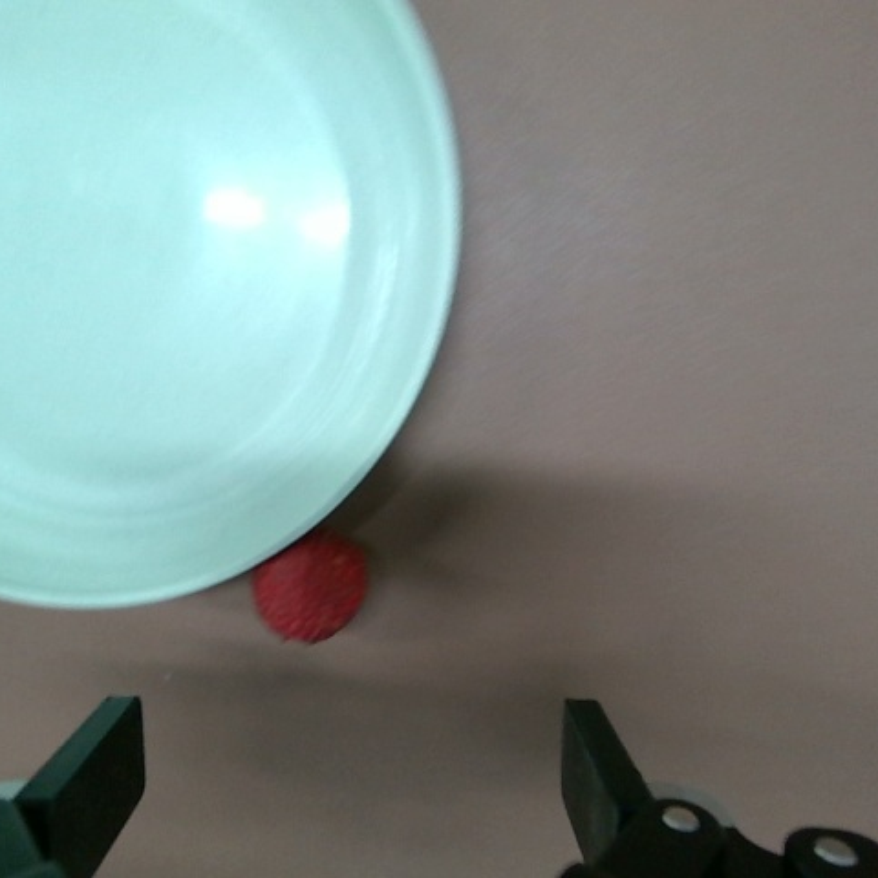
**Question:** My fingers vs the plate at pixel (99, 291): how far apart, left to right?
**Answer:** 7.2 cm to the left.

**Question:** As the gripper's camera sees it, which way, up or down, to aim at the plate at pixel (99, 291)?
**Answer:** Camera frame says up.

